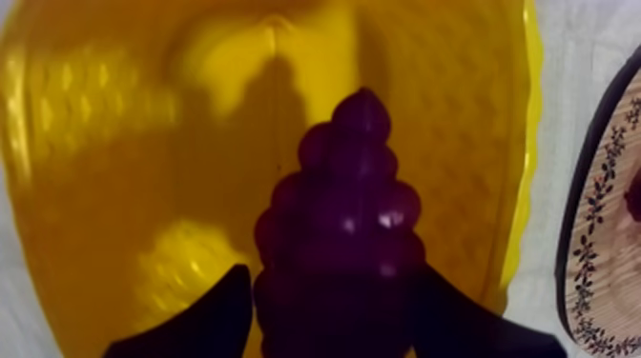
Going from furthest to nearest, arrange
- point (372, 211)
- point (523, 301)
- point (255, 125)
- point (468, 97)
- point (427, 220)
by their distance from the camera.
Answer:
1. point (523, 301)
2. point (255, 125)
3. point (427, 220)
4. point (468, 97)
5. point (372, 211)

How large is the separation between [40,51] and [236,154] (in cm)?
11.9

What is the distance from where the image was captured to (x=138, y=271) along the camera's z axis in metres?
0.180

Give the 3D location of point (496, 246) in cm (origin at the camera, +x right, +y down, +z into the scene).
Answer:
(6.4, 2.3, 12.1)

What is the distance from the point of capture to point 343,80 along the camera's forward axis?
0.192m

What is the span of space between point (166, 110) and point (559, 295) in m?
0.312

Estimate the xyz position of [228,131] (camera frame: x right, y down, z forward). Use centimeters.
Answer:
(-5.0, -2.8, 19.8)

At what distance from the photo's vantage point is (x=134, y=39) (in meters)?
0.152

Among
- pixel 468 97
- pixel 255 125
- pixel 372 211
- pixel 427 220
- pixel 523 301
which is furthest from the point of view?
pixel 523 301

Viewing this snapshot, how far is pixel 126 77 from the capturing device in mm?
158

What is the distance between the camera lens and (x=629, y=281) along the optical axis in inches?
9.35

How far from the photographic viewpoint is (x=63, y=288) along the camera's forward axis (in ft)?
0.418

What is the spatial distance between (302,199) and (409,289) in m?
0.042

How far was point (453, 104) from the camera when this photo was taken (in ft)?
0.463

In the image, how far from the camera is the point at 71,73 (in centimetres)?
12.6

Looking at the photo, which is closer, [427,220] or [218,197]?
[427,220]

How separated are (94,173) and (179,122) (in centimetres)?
5.9

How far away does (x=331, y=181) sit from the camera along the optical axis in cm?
10.7

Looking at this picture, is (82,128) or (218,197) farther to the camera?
(218,197)

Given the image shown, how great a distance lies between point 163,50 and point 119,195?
0.078 m

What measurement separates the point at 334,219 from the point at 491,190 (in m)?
0.062

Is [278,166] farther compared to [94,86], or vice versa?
[278,166]

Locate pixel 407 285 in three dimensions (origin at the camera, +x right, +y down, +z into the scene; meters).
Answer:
(0.026, 0.031, 0.106)
